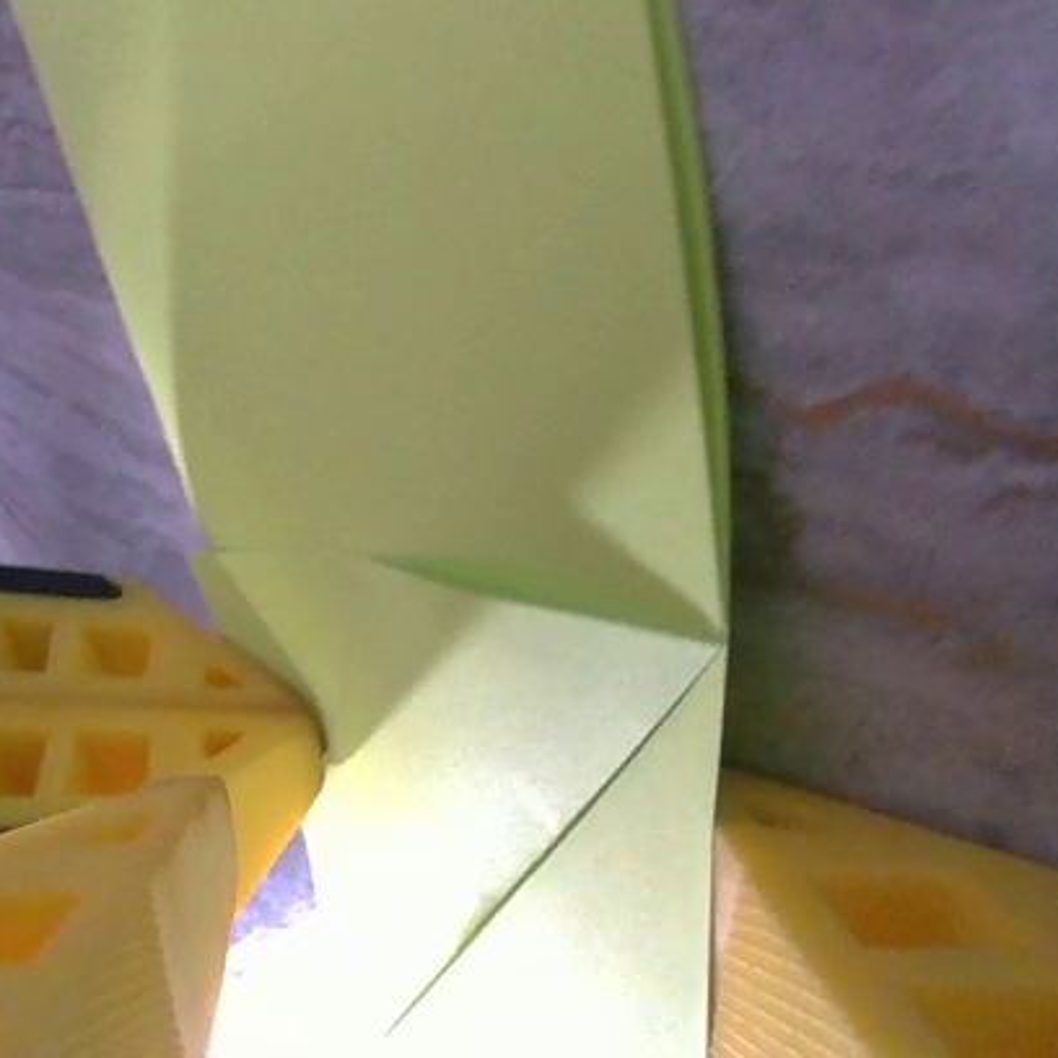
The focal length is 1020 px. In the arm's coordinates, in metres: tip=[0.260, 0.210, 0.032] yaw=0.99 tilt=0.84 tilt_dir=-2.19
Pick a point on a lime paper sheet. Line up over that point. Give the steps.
Lime paper sheet: pixel (356, 53)
Going straight down, the gripper lands at: (554, 745)
Error right in the picture: about -0.026 m
Error up in the picture: about 0.065 m
Picture right, in the arm's axes = (cos(yaw), sin(yaw)) = (cos(0.99), sin(0.99)) = (0.549, 0.836)
Picture up, in the arm's axes = (-sin(yaw), cos(yaw)) = (-0.836, 0.549)
Move = error right * picture right + error up * picture up = -0.026 * (0.549, 0.836) + 0.065 * (-0.836, 0.549) = (-0.069, 0.014) m
Goal = tip + move = (0.260, 0.210) + (-0.069, 0.014) = (0.191, 0.224) m
Length of the move = sqrt((-0.069)^2 + 0.014^2) = 0.070 m
Lined up before moving (within 0.02 m)? 0.070 >= 0.02, so no
